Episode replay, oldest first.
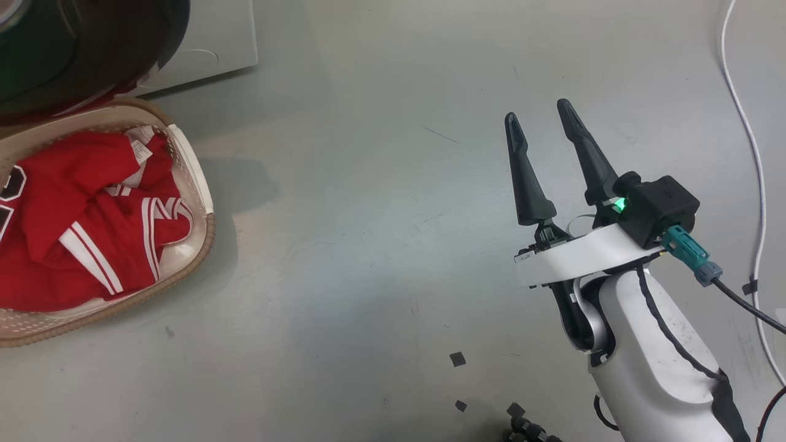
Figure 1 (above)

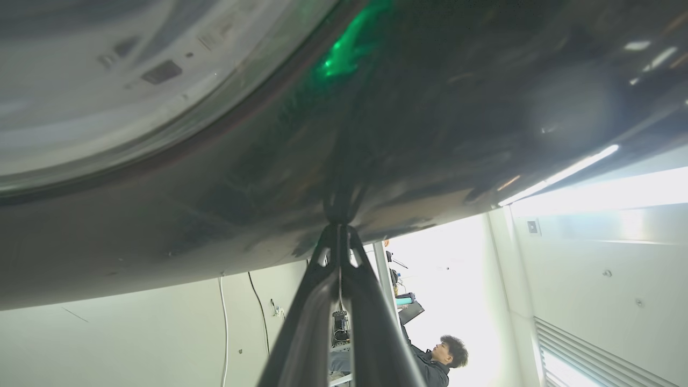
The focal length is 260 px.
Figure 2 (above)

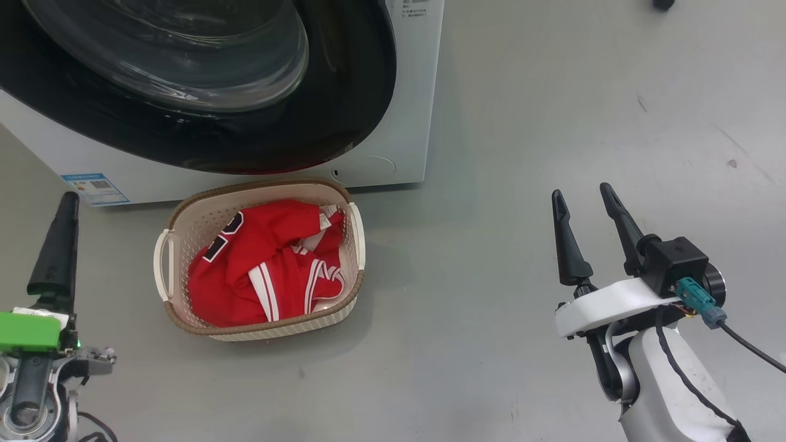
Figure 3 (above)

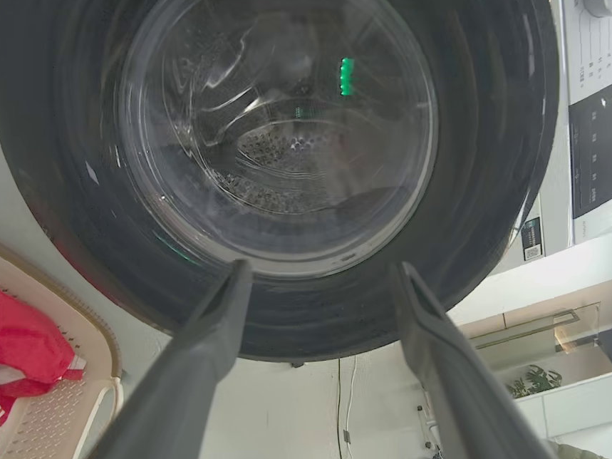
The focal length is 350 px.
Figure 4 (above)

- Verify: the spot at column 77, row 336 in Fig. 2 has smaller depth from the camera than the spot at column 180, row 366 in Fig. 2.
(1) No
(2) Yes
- 2
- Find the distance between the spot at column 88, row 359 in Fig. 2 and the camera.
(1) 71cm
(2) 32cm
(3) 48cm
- 3
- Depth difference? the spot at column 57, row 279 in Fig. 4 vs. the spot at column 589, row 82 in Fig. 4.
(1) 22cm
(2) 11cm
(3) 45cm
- 2
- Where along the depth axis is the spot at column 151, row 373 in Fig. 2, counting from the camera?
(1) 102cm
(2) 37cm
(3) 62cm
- 3
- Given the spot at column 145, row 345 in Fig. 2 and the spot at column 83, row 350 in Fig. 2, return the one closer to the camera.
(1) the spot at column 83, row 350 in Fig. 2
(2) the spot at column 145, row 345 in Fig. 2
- 1
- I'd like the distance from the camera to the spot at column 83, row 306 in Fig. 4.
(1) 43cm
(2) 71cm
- 1
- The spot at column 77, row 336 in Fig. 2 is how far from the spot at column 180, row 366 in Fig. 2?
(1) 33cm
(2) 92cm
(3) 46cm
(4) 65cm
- 1
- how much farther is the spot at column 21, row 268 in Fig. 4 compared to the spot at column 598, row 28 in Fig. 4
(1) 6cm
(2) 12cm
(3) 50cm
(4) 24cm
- 2
